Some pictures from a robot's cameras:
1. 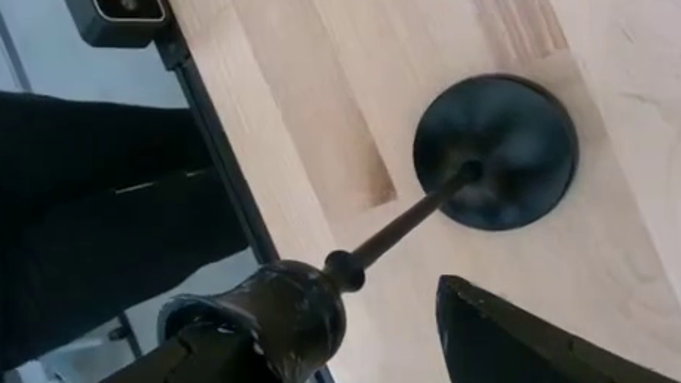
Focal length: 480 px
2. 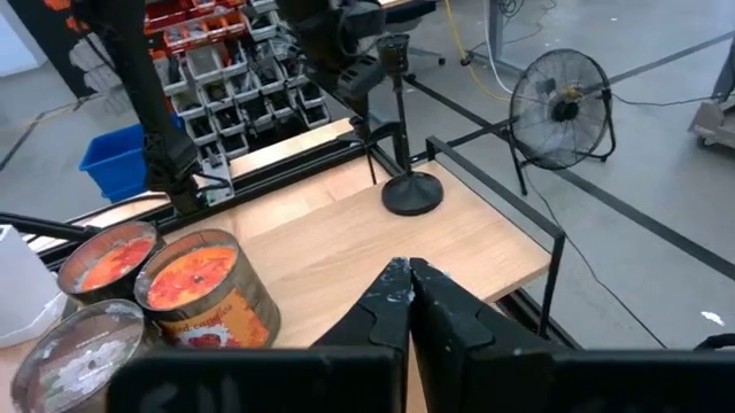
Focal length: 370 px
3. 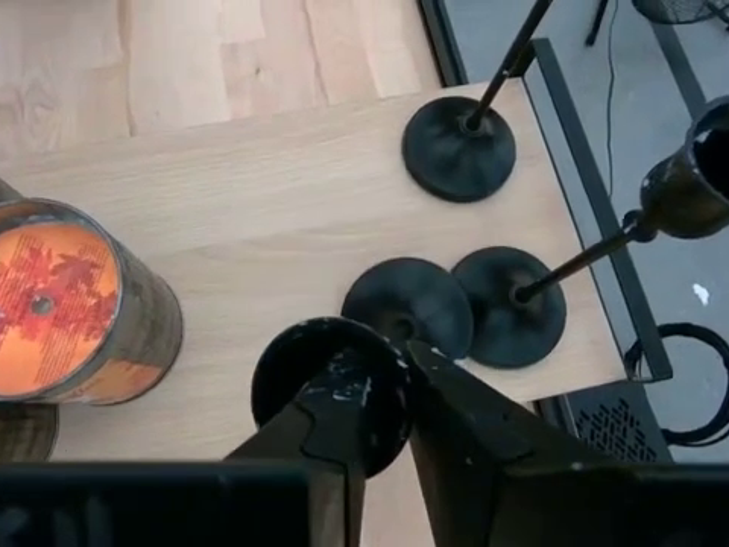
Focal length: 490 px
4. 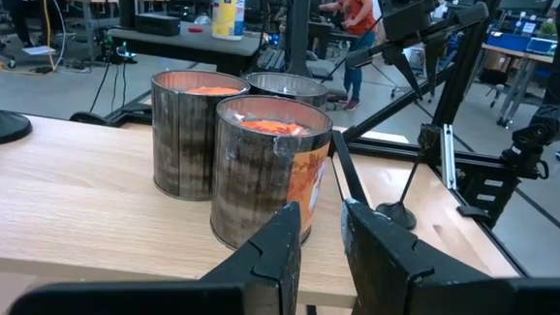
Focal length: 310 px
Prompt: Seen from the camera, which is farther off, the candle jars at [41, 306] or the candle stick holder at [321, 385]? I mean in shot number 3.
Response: candle jars

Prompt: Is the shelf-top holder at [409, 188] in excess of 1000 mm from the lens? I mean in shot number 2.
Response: No.

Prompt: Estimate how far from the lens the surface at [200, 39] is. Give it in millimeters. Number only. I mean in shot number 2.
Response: 1935

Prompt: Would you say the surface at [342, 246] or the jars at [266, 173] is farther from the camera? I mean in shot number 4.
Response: surface at [342, 246]

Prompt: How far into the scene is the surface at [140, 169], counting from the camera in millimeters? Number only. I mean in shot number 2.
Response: 2108

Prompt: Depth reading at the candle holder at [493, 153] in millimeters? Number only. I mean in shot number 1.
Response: 208

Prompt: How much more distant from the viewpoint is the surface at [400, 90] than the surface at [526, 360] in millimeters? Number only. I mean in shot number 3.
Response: 219

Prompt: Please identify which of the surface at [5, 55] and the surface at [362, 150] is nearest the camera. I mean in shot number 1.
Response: surface at [362, 150]

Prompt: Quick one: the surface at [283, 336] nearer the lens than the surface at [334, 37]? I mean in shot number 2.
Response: Yes.

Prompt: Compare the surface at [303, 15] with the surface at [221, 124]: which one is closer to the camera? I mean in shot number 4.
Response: surface at [221, 124]

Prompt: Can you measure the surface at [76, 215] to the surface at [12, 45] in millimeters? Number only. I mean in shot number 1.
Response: 1348

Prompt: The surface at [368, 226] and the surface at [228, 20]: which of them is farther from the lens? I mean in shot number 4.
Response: surface at [228, 20]

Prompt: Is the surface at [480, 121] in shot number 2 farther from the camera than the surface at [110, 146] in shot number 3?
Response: Yes.

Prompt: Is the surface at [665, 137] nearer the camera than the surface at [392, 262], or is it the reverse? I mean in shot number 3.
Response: surface at [392, 262]

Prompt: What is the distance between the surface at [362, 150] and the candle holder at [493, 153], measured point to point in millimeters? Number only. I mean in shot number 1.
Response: 67

